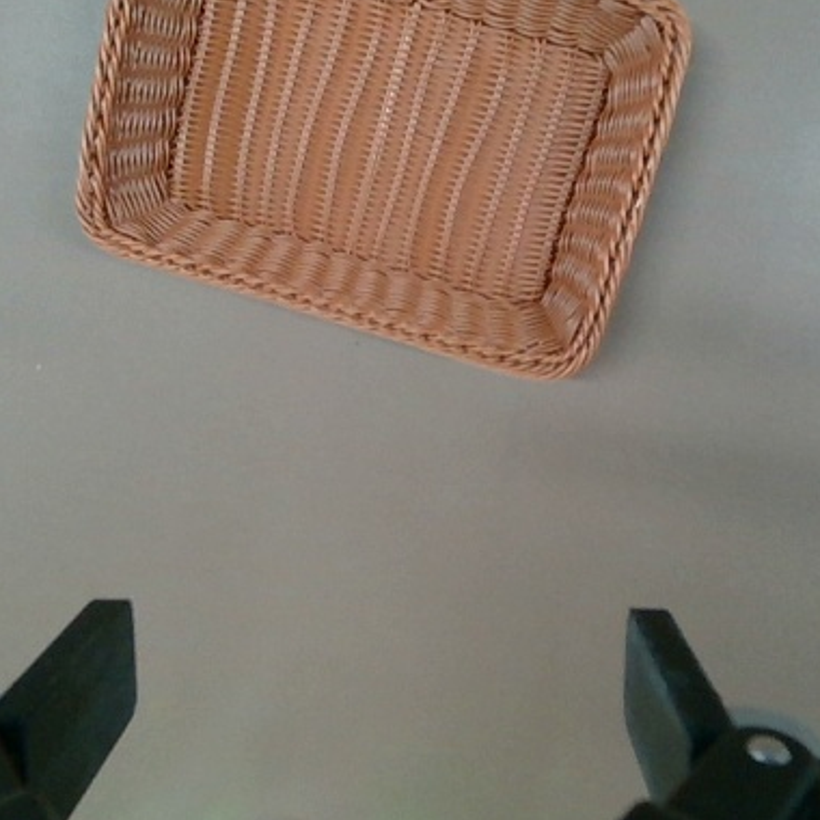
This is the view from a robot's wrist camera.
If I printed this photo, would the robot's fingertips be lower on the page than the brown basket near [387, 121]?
Yes.

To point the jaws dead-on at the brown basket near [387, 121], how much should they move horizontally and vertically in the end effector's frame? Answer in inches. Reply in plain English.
The sideways and vertical offset from the gripper's axis to the brown basket near [387, 121] is 0.9 in to the left and 6.7 in up.

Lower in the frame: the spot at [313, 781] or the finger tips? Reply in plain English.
In the frame, the spot at [313, 781] appears lower than the finger tips.

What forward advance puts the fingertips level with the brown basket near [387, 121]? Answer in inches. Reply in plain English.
The forward distance from the fingertips along the gripper's pointing direction to the brown basket near [387, 121] is 16.3 in.

